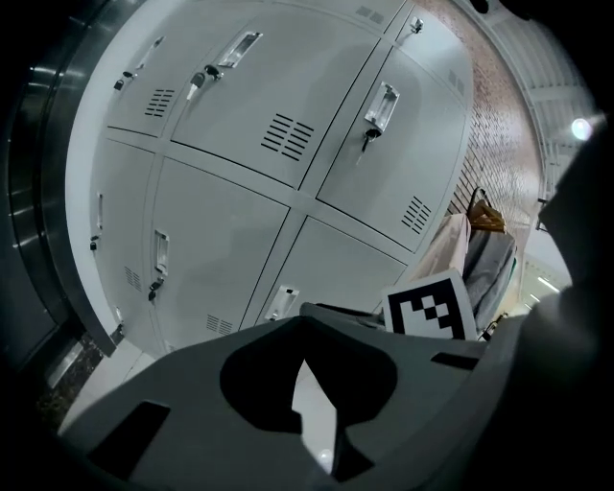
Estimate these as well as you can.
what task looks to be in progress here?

Possibly opening or closing a locker

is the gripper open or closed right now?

It's hard to tell, because the fingertips aren't clearly visible.

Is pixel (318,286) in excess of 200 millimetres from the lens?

Yes

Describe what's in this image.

A fisheye wrist view of a bank of light grey metal doors with keys in their locks, with some clothes hanging beside a brick wall on the right and the gripper at the bottom.

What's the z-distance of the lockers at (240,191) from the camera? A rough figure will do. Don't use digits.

Two hundred fifteen millimetres

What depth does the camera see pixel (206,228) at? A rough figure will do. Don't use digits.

Two hundred twenty-nine millimetres

